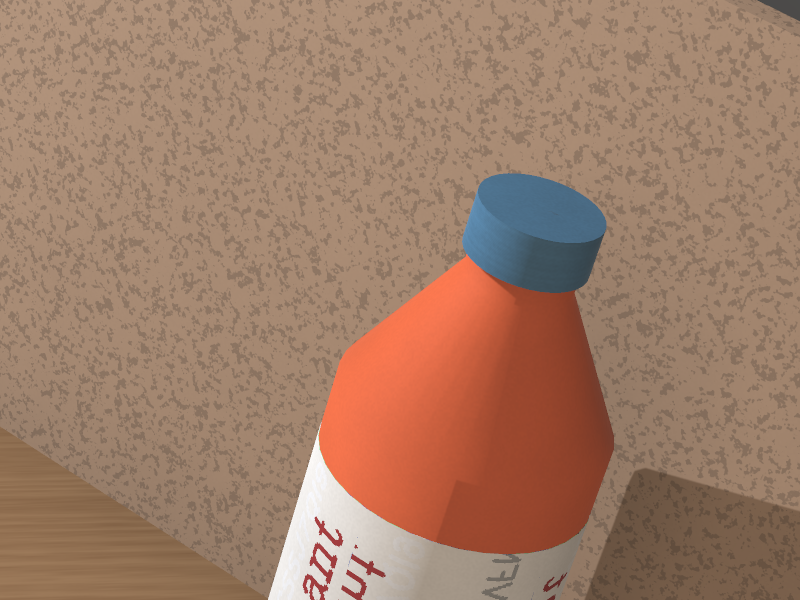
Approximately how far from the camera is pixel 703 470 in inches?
26.02

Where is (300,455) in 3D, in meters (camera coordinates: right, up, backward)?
(-0.027, -0.042, -0.730)

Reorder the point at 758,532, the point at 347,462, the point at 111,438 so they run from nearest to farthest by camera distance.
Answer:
the point at 347,462
the point at 758,532
the point at 111,438

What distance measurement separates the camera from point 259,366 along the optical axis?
2.390ft

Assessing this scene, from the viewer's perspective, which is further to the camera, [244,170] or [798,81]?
[244,170]

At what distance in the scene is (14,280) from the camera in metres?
0.769

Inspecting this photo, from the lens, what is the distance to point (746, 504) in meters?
0.657

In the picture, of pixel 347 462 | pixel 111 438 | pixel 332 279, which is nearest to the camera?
pixel 347 462

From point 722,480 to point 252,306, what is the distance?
142mm

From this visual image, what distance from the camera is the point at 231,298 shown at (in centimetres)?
72.7

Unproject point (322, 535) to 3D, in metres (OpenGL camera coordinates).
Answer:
(-0.018, -0.055, -0.623)

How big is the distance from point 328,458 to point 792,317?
115 mm

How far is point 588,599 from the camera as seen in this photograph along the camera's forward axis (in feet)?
2.269

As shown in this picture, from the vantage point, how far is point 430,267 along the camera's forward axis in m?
0.688

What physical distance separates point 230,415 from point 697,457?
0.143m

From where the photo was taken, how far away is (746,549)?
0.661 m

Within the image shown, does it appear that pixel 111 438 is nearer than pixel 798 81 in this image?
No

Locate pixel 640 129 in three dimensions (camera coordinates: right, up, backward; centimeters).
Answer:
(5.7, 4.1, -64.2)

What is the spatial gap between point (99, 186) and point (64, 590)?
11.1 centimetres

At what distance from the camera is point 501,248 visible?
59.2 cm

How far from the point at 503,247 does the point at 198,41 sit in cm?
14.9

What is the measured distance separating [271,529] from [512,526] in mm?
151
